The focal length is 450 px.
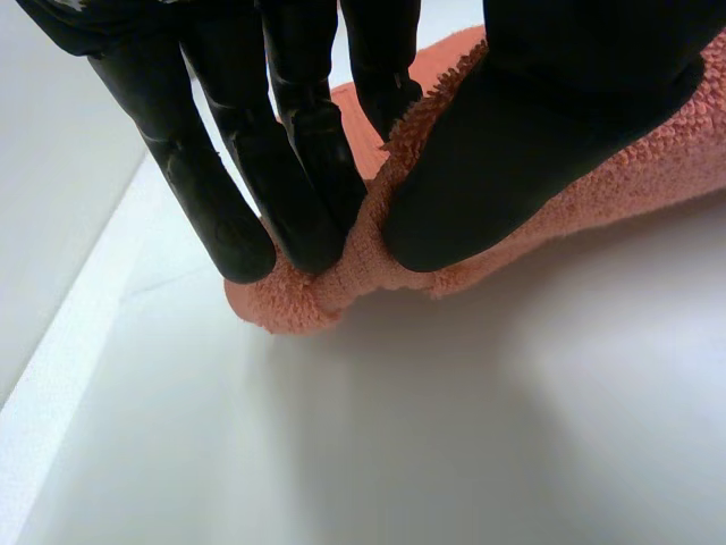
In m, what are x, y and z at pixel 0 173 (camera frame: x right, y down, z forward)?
(-0.271, -0.077, 0.330)

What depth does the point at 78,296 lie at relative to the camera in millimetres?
312

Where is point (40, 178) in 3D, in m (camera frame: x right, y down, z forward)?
(-0.266, -0.080, 0.362)

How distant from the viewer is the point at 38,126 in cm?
37.7

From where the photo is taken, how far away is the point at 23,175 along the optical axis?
34.7 centimetres

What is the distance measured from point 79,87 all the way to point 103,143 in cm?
5.9

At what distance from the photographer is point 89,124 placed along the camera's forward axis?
442 mm

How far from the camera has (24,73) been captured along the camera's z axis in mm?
382

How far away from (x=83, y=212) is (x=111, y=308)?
157 millimetres

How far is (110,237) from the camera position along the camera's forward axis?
1.205ft

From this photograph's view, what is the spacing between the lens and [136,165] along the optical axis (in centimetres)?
49.2

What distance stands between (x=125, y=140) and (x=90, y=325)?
288 mm

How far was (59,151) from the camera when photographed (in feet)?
1.285

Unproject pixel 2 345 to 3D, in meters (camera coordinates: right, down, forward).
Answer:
(-0.237, 0.046, 0.290)

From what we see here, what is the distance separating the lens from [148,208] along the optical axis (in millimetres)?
386

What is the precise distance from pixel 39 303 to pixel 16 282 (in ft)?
0.069

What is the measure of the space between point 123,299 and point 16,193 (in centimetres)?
14.0

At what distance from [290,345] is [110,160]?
35.1 centimetres
